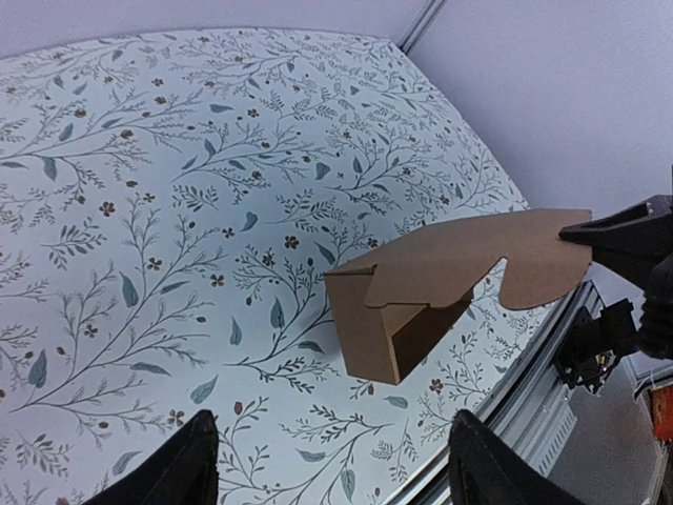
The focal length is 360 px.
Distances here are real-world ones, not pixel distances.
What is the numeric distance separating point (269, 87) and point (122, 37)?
25.8 cm

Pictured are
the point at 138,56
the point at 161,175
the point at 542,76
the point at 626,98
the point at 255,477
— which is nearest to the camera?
the point at 255,477

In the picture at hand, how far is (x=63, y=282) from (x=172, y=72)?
1.084 feet

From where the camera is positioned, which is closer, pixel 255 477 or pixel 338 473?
pixel 255 477

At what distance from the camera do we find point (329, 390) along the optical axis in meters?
0.321

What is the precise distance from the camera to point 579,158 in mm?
608

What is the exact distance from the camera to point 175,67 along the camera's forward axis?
43.9 centimetres

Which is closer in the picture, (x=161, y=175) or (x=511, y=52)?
(x=161, y=175)

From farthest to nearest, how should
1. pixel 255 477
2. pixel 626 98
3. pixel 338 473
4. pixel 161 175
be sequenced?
pixel 626 98 > pixel 161 175 > pixel 338 473 > pixel 255 477

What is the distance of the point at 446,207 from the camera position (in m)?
0.534

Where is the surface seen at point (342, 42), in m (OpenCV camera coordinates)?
(0.018, -0.431, 0.674)

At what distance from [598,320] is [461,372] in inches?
12.13

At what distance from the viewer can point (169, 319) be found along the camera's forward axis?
11.42 inches

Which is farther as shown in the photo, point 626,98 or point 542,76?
point 542,76

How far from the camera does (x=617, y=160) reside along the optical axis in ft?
1.782

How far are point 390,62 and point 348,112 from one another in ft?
0.903

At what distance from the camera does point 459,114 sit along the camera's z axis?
732mm

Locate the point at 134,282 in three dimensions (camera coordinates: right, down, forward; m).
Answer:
(-0.181, 0.032, 0.290)

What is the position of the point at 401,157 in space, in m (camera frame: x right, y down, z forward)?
(0.106, -0.141, 0.545)

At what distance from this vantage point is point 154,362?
10.49 inches

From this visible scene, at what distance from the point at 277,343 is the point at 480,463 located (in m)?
0.269

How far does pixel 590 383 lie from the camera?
498mm

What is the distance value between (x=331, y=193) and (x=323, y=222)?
0.159ft
